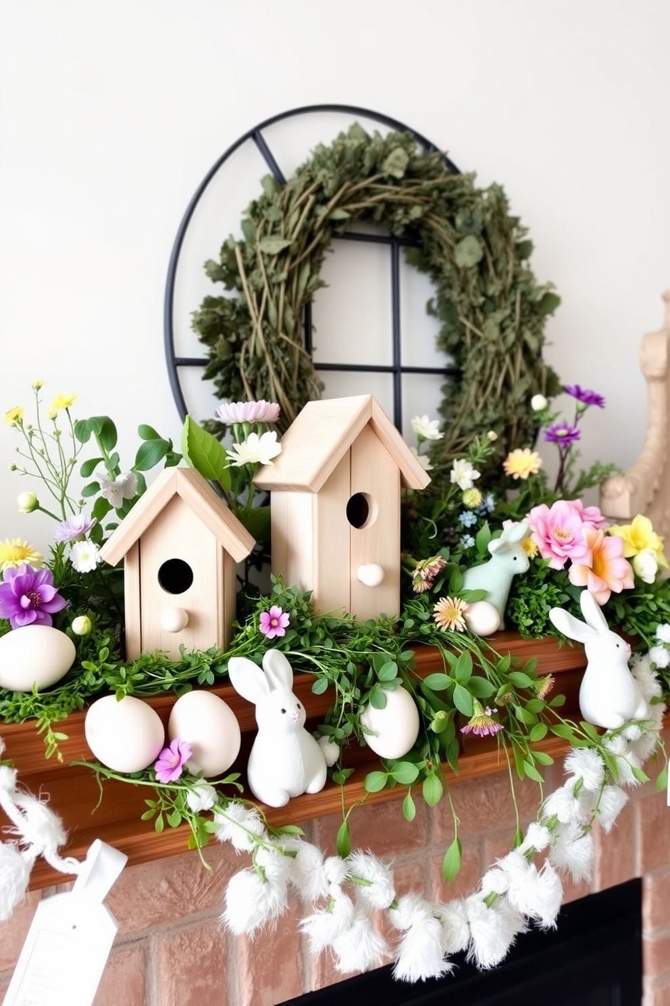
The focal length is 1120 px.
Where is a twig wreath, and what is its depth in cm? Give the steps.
Position in the image: (443, 249)
Opposite edges: (223, 247), (546, 319)
Size in pixels = sqrt((546 - 223)**2 + (319 - 247)**2) = 331 px
True size ~ 31.3 cm
Distance = focal length * true size / size in pixels = 1120 * 31.3 / 331 = 105.9 cm
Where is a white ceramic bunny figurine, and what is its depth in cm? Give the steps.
Position in the image: (278, 733)
Opposite edges: (266, 650), (294, 795)
Size in pixels = sqrt((294 - 266)**2 + (795 - 650)**2) = 148 px
True size ~ 10.7 cm
Distance = focal length * true size / size in pixels = 1120 * 10.7 / 148 = 81.0 cm
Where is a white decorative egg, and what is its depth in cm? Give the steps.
Position in the image: (206, 731)
Opposite edges: (189, 692), (223, 772)
Size in pixels = sqrt((223 - 189)**2 + (772 - 692)**2) = 87 px
True size ~ 6.1 cm
Distance = focal length * true size / size in pixels = 1120 * 6.1 / 87 = 78.5 cm
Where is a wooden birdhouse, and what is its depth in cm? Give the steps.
Position in the image: (340, 505)
Opposite edges: (338, 398), (344, 610)
Size in pixels = sqrt((344 - 338)**2 + (610 - 398)**2) = 212 px
True size ~ 17.0 cm
Distance = focal length * true size / size in pixels = 1120 * 17.0 / 212 = 89.8 cm
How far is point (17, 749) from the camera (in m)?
0.76
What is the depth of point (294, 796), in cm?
83.1
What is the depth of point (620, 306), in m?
1.30
